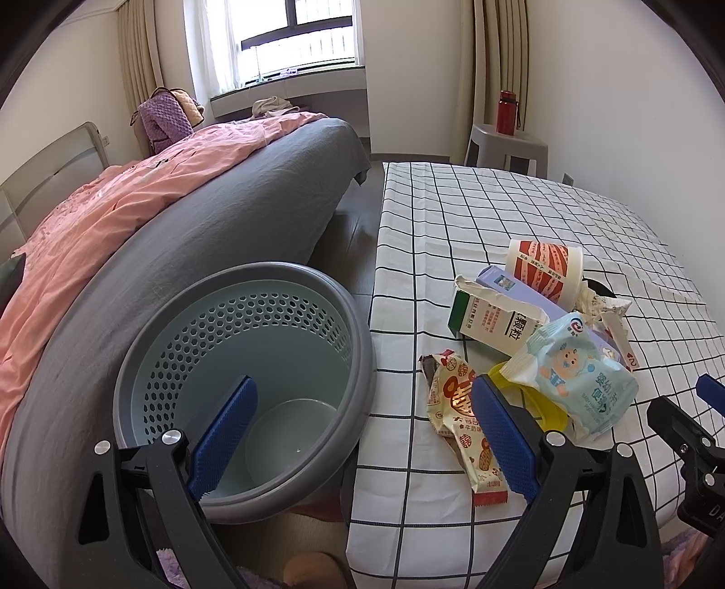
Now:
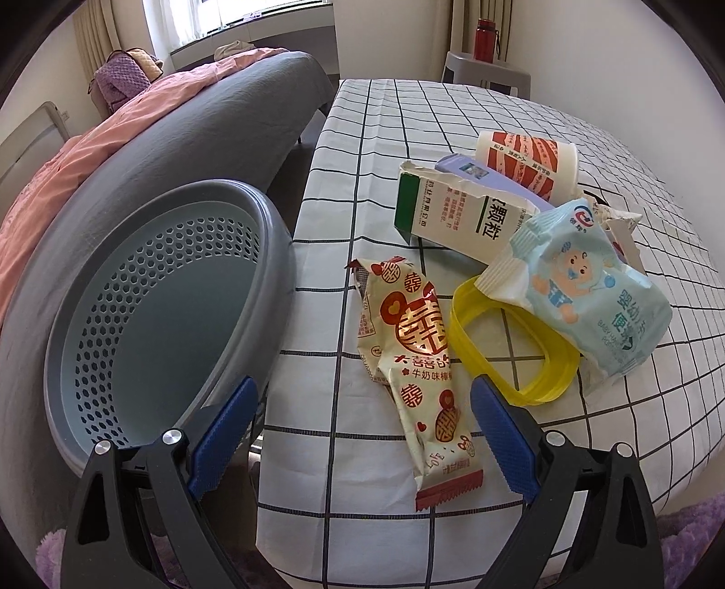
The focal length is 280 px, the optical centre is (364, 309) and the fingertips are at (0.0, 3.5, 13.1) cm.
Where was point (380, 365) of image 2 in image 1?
[444, 423]
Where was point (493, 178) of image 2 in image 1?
[518, 288]
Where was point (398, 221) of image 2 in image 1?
[450, 323]
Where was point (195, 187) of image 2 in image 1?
[270, 266]
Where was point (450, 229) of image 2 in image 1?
[487, 331]
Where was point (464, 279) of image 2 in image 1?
[494, 364]
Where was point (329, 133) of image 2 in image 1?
[387, 230]
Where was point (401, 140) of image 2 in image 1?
[444, 239]
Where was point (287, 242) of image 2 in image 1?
[369, 333]
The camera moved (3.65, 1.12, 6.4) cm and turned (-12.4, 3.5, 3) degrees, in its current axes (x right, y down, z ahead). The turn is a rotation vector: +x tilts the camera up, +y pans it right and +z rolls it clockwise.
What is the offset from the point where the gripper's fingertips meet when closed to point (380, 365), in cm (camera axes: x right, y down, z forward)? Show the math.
Same point in image 1: (444, 423)
Lens distortion: too large to triangulate
Estimated depth ≈ 12.0 cm
Right of the camera = (x − centre x) × depth ÷ focal length = (380 − 364) × 12.0 ÷ 280 = 0.7 cm
Down from the camera = (y − centre y) × depth ÷ focal length = (365 − 309) × 12.0 ÷ 280 = 2.4 cm
From the fingertips = (right, down, depth) − fingertips = (0.7, 2.4, 12.0) − (0.0, 3.5, 13.1) = (0.7, -1.1, -1.1) cm
Between the fingers? maybe
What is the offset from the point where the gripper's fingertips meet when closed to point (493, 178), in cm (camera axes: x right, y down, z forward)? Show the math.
Same point in image 1: (518, 288)
Lens distortion: too large to triangulate
Estimated depth ≈ 14.9 cm
Right of the camera ≈ 8.2 cm
Down from the camera ≈ -8.3 cm
From the fingertips = (right, down, depth) − fingertips = (8.2, -8.3, 14.9) − (0.0, 3.5, 13.1) = (8.2, -11.8, 1.8) cm
Between the fingers? no
